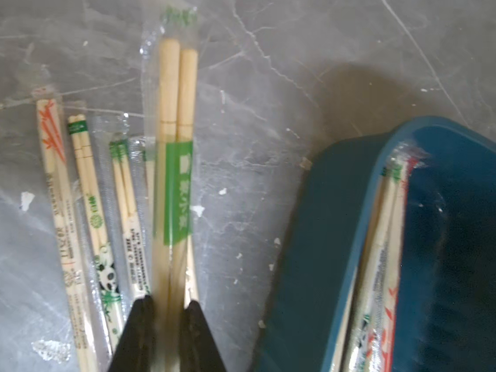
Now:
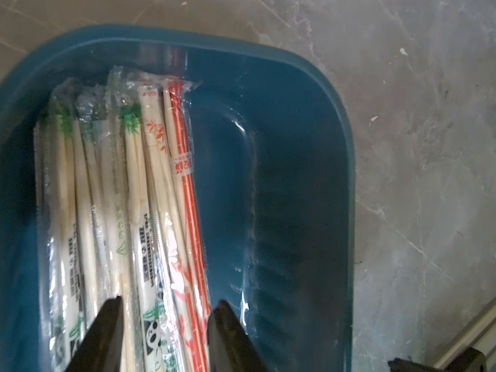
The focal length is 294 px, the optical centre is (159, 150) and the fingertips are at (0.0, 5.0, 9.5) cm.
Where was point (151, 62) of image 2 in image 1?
[433, 144]
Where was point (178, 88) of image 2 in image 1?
[417, 163]
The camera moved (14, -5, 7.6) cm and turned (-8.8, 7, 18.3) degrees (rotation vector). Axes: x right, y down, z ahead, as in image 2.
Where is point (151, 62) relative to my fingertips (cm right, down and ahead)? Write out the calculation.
Match in image 1: (433, 144)
Lens distortion: small
Without the rotation = (433, 144) rotated by (8.8, -7, -18.3) degrees = (360, 26)
Parallax in x = 360 - 151 = 209 px
Pixels from centre = 360 - 159 = 201 px
Depth = (focal length * move right - pixels from centre * move ahead) / parallax = (294 * 14 - 201 * 7.6) / 209 = (4116 - 1527.6) / 209 = 2588.4 / 209 = 12.4 cm
Right of the camera ≈ -0.4 cm
Down from the camera ≈ -3.5 cm
Offset = (right, down, depth) - fingertips = (-0.4, -3.5, 12.4) - (0.0, 5.0, 9.5) = (-0.4, -8.5, 2.9) cm
Between the fingers? no
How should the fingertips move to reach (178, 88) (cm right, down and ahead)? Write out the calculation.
Match in image 1: (417, 163)
Lens distortion: small
Without the rotation = (417, 163) rotated by (8.8, -7, -18.3) degrees = (350, 48)
Parallax in x = 350 - 178 = 172 px
Pixels from centre = 350 - 159 = 191 px
Depth = (focal length * move right - pixels from centre * move ahead) / parallax = (294 * 14 - 191 * 7.6) / 172 = (4116 - 1451.6) / 172 = 2664.4 / 172 = 15.5 cm
Right of the camera ≈ 1.0 cm
Down from the camera ≈ -3.1 cm
Offset = (right, down, depth) - fingertips = (1.0, -3.1, 15.5) - (0.0, 5.0, 9.5) = (1.0, -8.1, 6.0) cm
Between the fingers? no
